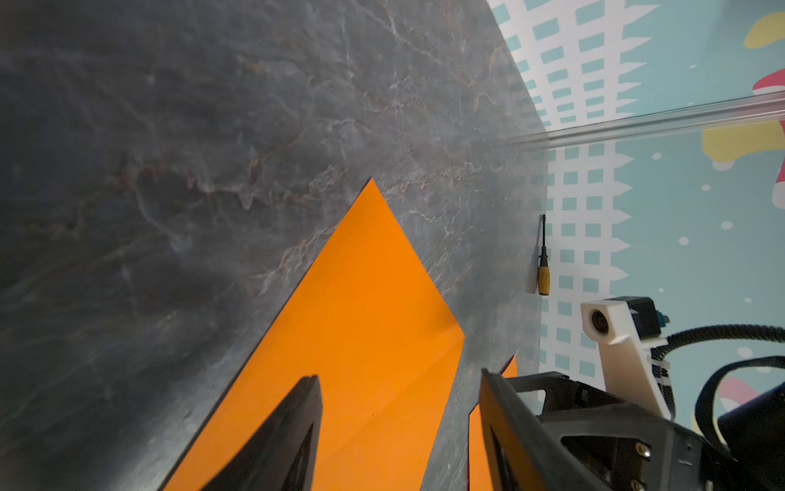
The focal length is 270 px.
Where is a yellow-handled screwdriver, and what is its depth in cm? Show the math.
Position in the image: (543, 273)
Endpoints: (543, 214), (543, 295)
Span in pixels = 295 - 214 = 81 px
Actual span ≈ 16.3 cm
Distance from the camera = focal length · actual span / span in pixels = 270 · 16.3 / 81 = 54.3 cm
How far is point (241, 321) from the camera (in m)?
0.104
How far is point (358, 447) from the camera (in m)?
0.158
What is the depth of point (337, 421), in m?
0.144
